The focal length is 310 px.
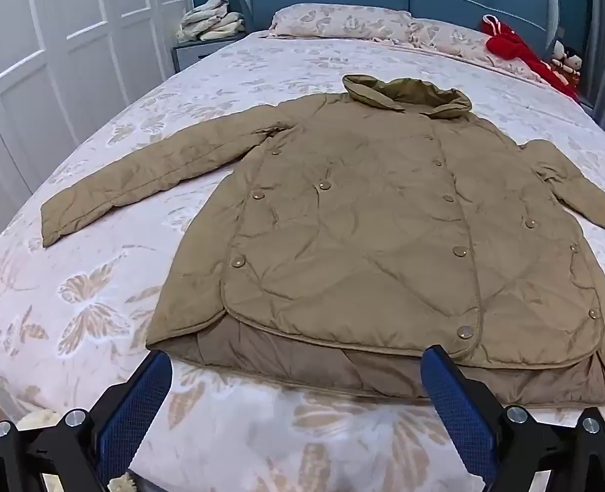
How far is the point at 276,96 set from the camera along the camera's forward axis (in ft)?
2.069

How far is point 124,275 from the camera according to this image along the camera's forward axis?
0.966 feet

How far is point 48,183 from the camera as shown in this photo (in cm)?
44.9

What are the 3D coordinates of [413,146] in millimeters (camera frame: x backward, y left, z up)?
(-399, -155, 142)

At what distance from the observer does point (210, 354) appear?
21.6 centimetres

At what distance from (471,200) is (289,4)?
1.665 meters

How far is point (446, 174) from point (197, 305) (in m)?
0.321

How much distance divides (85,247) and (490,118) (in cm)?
83.0

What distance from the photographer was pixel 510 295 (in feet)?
0.729

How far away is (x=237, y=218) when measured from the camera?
1.033 ft

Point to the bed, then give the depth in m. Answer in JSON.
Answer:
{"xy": [63, 310], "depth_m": 0.256}

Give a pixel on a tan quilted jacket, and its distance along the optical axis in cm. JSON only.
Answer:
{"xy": [376, 241], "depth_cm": 27.0}

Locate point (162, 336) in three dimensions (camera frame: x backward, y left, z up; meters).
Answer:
(-0.221, 0.112, -0.071)

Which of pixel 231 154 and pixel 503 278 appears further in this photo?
pixel 231 154

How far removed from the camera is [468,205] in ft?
1.023

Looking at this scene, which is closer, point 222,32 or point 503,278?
point 503,278

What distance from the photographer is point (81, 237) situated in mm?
337

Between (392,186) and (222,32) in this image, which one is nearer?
(392,186)

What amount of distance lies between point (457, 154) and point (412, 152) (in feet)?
0.251
